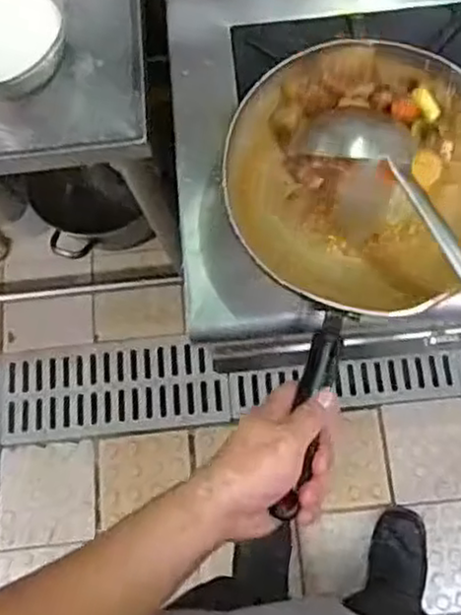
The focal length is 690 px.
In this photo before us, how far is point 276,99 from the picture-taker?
0.695 metres

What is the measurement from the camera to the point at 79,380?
156.9 cm

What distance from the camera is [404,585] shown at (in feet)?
4.551

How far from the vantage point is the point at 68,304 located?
5.216ft

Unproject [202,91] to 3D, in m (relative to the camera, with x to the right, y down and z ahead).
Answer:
(-0.032, -0.253, 0.784)

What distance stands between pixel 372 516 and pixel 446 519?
5.85 inches

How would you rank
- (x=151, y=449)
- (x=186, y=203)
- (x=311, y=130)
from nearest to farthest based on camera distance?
(x=311, y=130) → (x=186, y=203) → (x=151, y=449)

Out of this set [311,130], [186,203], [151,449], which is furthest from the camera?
[151,449]

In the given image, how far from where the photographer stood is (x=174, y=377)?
1548 mm

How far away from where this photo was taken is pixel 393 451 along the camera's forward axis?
4.804 ft

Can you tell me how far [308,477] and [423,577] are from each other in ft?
3.096

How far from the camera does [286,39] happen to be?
812mm

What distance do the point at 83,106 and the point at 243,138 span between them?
21.2 centimetres

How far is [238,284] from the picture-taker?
2.446ft

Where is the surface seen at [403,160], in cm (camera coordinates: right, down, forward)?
(16.5, -14.1, 63.8)

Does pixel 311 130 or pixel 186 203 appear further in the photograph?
pixel 186 203

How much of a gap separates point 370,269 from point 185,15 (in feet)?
1.254

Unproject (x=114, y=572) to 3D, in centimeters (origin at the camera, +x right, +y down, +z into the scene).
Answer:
(-7.4, 16.9, 47.0)

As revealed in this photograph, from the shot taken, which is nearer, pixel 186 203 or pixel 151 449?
pixel 186 203

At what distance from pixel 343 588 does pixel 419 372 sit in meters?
0.466

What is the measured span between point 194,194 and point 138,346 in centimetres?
84.2

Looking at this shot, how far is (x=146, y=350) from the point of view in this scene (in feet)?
5.126
